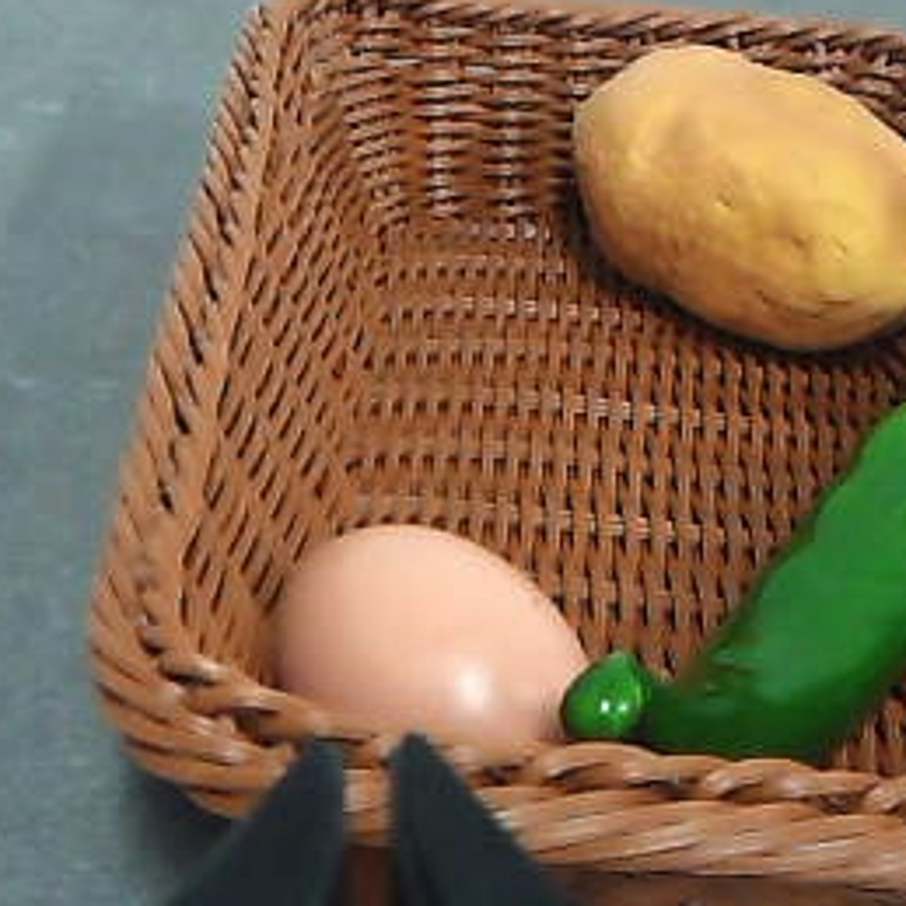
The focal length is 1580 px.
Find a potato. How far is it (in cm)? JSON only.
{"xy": [760, 197], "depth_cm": 35.9}
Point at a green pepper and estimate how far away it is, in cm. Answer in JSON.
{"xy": [844, 585], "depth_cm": 27.6}
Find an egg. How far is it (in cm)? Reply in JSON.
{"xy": [425, 638], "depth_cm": 24.2}
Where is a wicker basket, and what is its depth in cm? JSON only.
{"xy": [274, 316], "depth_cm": 31.6}
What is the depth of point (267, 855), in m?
0.10
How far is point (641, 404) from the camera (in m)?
0.37
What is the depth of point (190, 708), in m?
0.21
